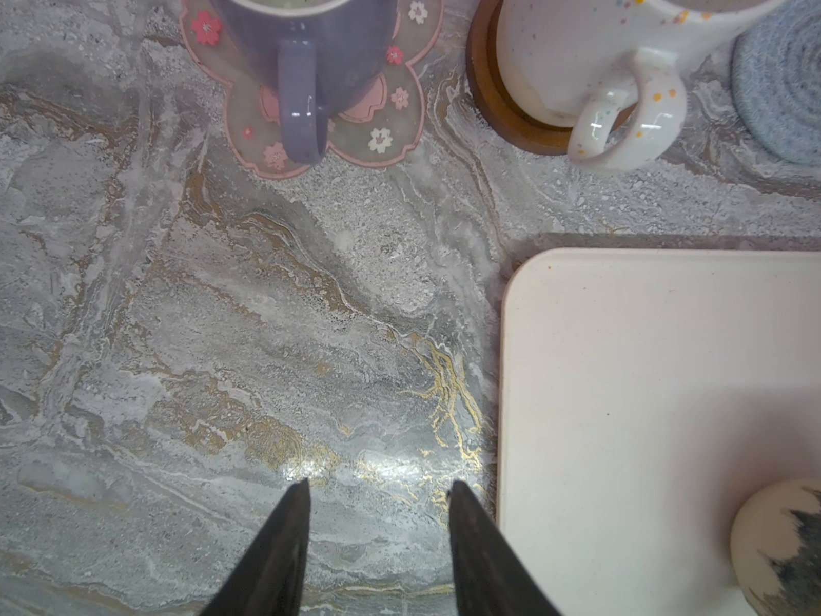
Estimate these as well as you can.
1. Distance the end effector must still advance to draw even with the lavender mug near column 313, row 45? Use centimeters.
10.1 cm
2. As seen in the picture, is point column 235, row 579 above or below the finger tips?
Below
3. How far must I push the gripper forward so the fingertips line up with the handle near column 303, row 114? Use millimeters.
96 mm
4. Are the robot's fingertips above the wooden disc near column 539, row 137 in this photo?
No
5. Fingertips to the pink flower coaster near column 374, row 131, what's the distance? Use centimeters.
18.8 cm
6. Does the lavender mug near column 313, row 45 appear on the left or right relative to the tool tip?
Left
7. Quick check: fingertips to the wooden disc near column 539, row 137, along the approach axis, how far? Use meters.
0.162 m
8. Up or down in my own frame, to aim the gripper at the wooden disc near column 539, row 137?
Up
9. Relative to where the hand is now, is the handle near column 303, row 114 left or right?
Left
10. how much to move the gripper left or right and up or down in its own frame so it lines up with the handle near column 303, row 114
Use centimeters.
Left by 2.9 cm, up by 8.8 cm
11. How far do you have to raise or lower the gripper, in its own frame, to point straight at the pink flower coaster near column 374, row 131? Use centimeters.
Up by 8.0 cm
